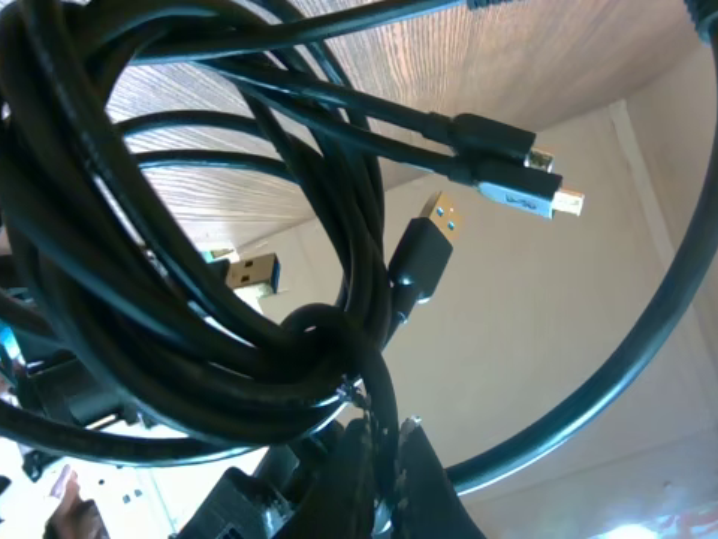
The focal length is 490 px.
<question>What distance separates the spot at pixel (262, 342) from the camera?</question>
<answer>9.7 centimetres</answer>
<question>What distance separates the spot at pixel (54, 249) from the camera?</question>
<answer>7.8 centimetres</answer>
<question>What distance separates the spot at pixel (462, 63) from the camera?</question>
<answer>33.4 centimetres</answer>
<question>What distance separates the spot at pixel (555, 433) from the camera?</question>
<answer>9.2 centimetres</answer>
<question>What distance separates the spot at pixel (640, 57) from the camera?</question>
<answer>52.6 centimetres</answer>
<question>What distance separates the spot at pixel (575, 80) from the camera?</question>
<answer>52.7 centimetres</answer>
